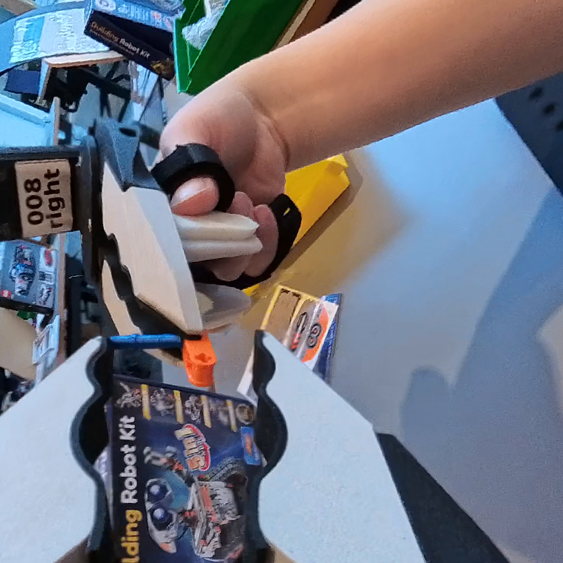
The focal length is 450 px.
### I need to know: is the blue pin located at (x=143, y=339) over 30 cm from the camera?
nope

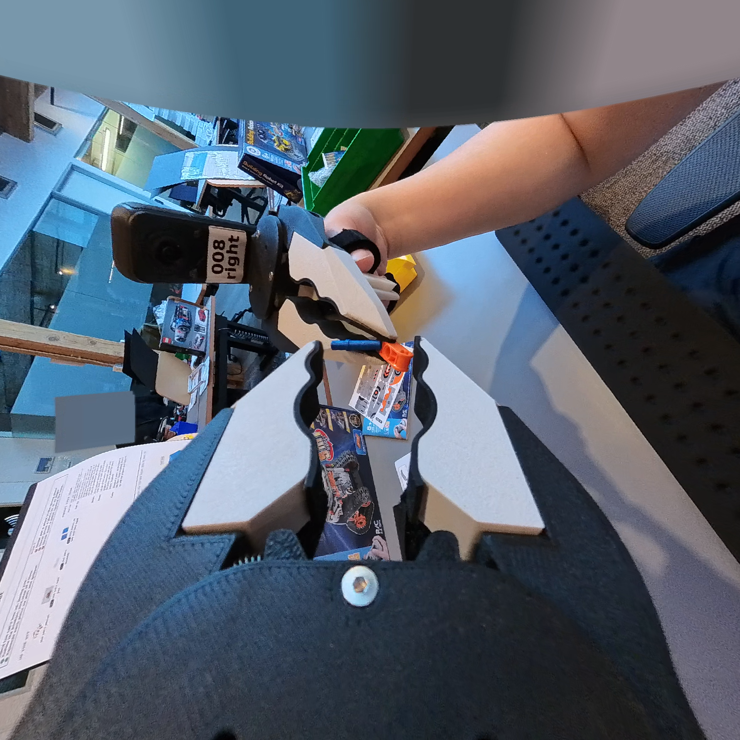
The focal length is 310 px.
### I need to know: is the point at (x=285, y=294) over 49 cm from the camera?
nope

